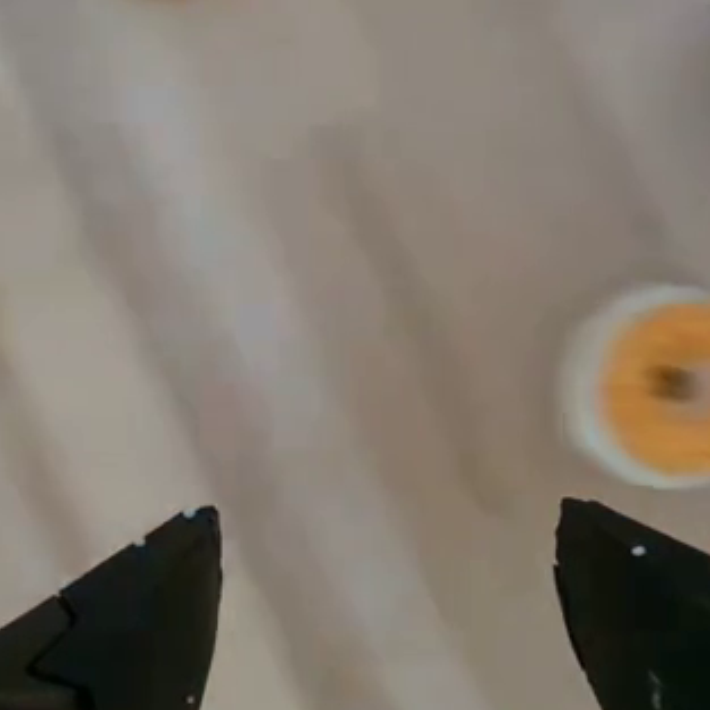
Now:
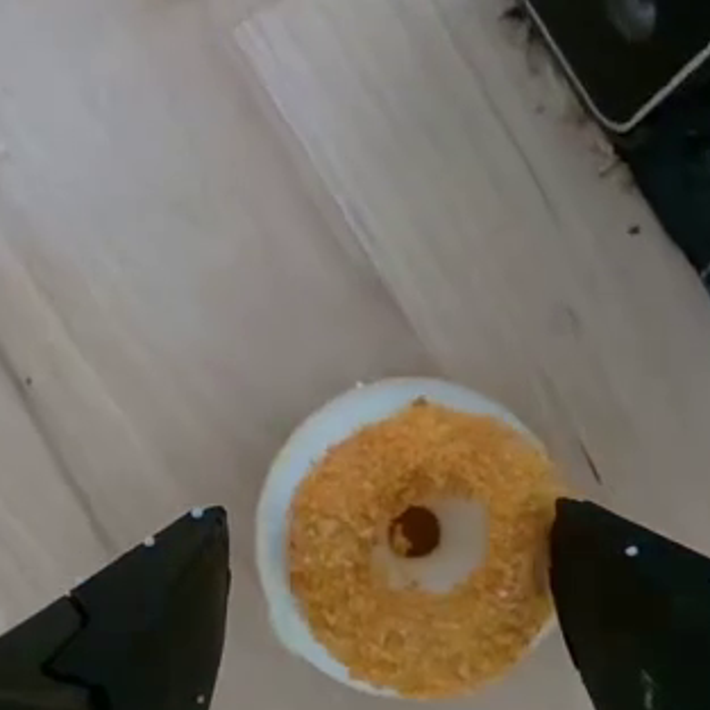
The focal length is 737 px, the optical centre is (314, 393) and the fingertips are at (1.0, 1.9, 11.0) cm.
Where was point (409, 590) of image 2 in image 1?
[672, 417]
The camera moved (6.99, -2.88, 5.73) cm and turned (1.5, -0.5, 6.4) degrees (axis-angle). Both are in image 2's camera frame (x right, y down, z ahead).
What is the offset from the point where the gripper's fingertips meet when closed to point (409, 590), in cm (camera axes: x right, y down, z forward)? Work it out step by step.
Same point in image 1: (672, 417)
Lens distortion: small
Corrected for the turn = (672, 417) rotated by (-1.5, 0.5, -6.4) degrees = (682, 396)
Shift in x = 682 - 409 = 273 px
Pixels from centre = 682 - 314 = 368 px
Depth = (focal length * move right - pixels from centre * move ahead) / shift = (737 * 6.99 - 368 * 5.73) / 273 = (5151.63 - 2108.64) / 273 = 3042.99 / 273 = 11.1 cm
Right of the camera = (x - centre x) * depth / focal length = (409 - 314) * 11.1 / 737 = 1.4 cm
Down from the camera = (y - centre y) * depth / focal length = (590 - 393) * 11.1 / 737 = 3.0 cm
Offset = (right, down, depth) - fingertips = (1.4, 3.0, 11.1) - (1.0, 1.9, 11.0) = (0.4, 1.1, 0.1) cm
Is that point where the fingertips would close? maybe
